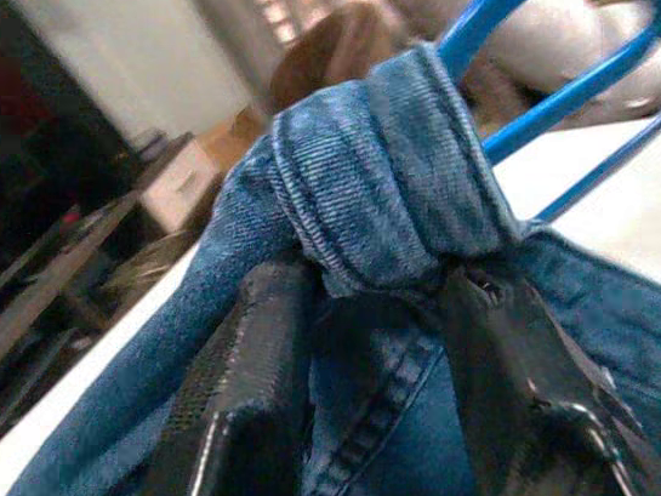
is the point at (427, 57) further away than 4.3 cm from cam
yes
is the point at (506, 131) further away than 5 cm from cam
yes
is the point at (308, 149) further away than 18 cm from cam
no
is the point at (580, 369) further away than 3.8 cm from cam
yes
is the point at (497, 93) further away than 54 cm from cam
yes
